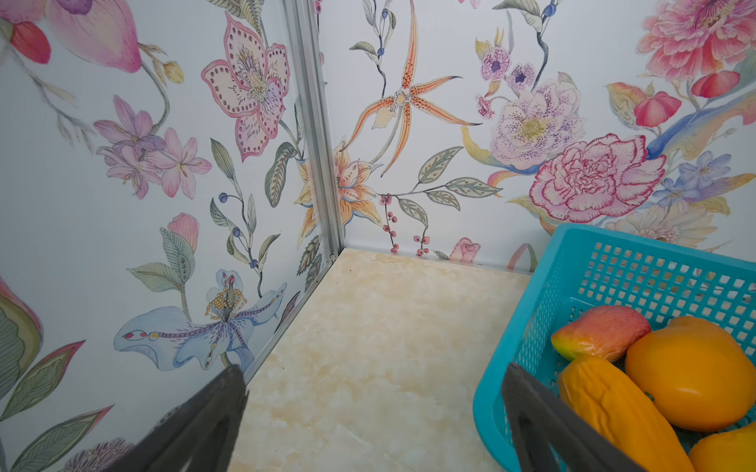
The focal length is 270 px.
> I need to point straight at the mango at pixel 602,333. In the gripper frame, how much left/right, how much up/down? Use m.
right: 0.258 m / down: 0.145 m
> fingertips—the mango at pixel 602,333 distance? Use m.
0.334 m
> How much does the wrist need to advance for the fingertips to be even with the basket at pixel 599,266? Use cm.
25.0 cm
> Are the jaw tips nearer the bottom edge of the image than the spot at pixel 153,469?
no
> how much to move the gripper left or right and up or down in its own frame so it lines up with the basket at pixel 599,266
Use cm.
right: 32.0 cm / down: 12.4 cm
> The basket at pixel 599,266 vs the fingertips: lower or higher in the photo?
higher
